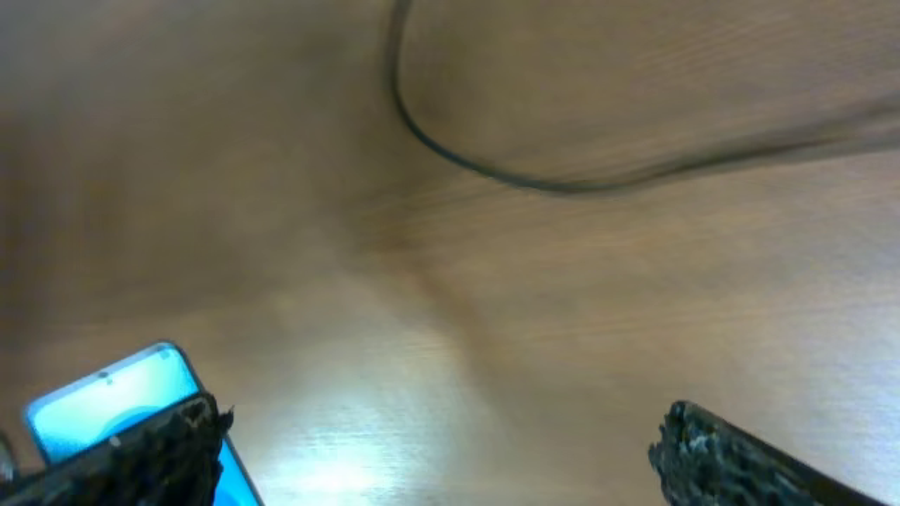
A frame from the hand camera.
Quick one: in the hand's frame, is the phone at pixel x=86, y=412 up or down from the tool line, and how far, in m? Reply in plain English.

The up/down move of the end effector in its own frame that lines it up with the phone at pixel x=86, y=412 is 0.103 m down.

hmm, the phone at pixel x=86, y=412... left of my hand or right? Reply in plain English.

Horizontally, the phone at pixel x=86, y=412 is offset from the gripper to the left.

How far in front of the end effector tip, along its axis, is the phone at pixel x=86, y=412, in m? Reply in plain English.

To be level with the phone at pixel x=86, y=412, the gripper must still advance 0.107 m.

